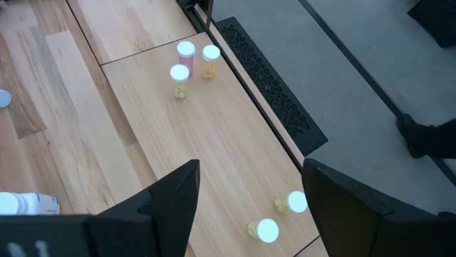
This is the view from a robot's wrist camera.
Compared to the pink-pill bottle at pixel (x=186, y=47), does the white bottle at pixel (x=29, y=203) lie to the left or the right in this wrist-camera image?
[A] right [B] left
B

Considering only the vertical axis of the image, is the pink-pill bottle at pixel (x=186, y=47) down or up from the white bottle at pixel (x=29, y=203)?
[A] down [B] up
B

